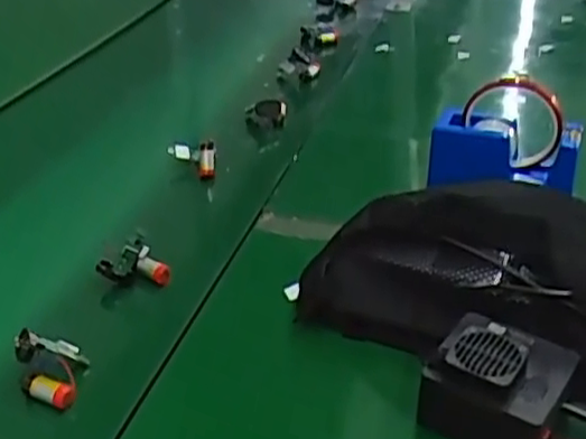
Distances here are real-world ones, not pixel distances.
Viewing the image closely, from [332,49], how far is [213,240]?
0.42 meters

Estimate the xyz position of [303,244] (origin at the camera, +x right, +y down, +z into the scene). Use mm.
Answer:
(9, 22, 661)

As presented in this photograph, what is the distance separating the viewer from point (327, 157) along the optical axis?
2.739 feet

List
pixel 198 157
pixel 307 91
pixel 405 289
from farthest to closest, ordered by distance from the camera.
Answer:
pixel 307 91 > pixel 198 157 > pixel 405 289

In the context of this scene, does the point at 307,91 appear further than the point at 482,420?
Yes

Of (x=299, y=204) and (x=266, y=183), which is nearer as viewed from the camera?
(x=266, y=183)

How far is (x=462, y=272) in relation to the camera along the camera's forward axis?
1.785 ft

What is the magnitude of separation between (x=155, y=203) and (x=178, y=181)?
46 millimetres

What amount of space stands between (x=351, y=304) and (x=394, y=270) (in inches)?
1.74

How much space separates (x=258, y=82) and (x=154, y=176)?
254 mm

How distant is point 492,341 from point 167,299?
283 mm

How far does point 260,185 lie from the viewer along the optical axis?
0.81 metres

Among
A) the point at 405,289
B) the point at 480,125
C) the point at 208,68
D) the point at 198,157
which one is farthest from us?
the point at 208,68

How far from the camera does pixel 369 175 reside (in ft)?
2.76

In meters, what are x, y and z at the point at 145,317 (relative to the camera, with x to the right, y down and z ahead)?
(-0.129, 0.086, 0.644)

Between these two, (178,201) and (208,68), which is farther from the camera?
(208,68)

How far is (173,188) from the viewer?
81.7 cm

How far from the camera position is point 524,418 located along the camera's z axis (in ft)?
1.43

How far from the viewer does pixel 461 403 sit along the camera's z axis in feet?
1.50

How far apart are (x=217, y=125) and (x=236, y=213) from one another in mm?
142

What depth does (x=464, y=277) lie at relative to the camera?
545 mm

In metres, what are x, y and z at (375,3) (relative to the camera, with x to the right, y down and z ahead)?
(0.141, -0.367, 1.273)

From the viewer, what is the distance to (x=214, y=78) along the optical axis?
121.2cm
